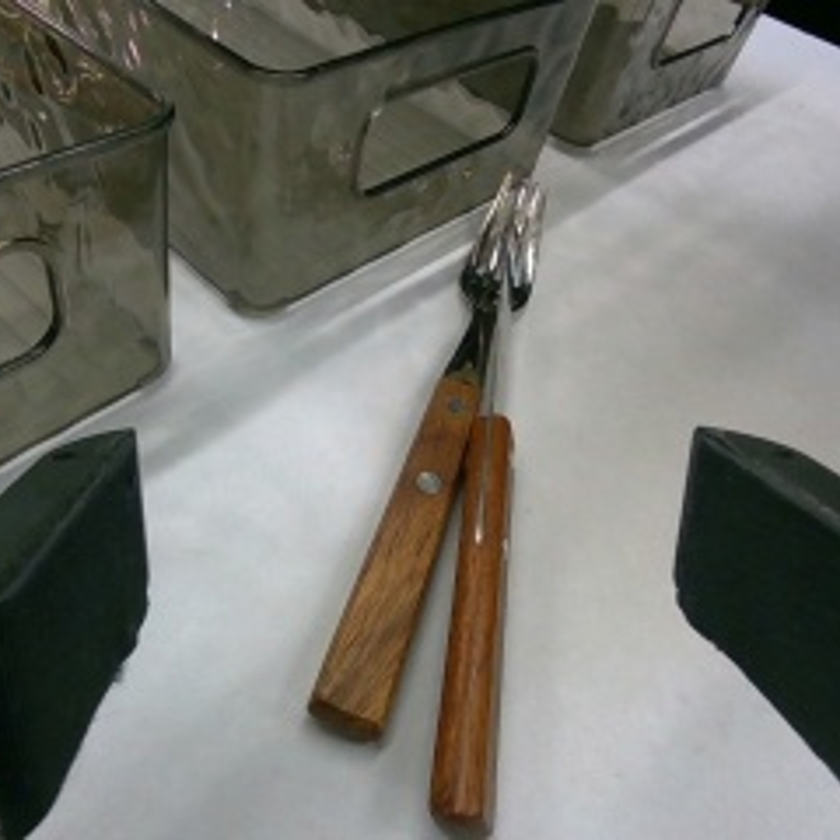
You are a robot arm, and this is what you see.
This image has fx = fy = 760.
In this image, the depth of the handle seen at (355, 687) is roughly 6 inches.
